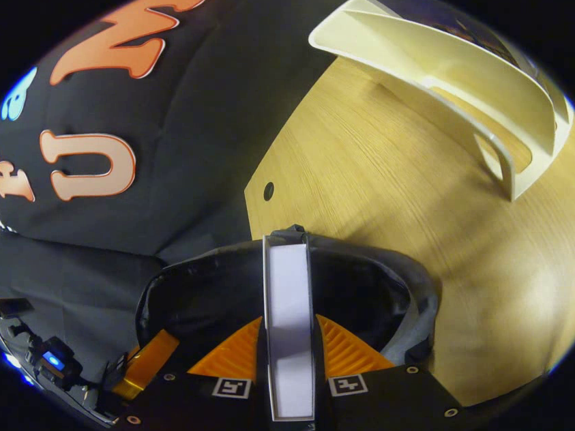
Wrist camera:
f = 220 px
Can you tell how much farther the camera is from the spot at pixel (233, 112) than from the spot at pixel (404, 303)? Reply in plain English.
From the viewpoint, the spot at pixel (233, 112) is farther than the spot at pixel (404, 303) by approximately 0.287 m.
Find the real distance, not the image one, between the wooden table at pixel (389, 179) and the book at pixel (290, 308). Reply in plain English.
The book at pixel (290, 308) lies at a distance from the wooden table at pixel (389, 179) of about 0.249 m.
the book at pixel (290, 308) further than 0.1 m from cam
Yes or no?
yes
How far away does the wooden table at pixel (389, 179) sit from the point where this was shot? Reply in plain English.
The depth at the wooden table at pixel (389, 179) is 0.288 m.
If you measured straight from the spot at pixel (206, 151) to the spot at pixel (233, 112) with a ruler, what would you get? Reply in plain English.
The vector from the spot at pixel (206, 151) to the spot at pixel (233, 112) has a length of 0.151 m.
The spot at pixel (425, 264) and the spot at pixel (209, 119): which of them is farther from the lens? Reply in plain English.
Of the spot at pixel (425, 264) and the spot at pixel (209, 119), the more remote from the camera is the spot at pixel (209, 119).
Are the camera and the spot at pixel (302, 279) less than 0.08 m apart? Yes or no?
no
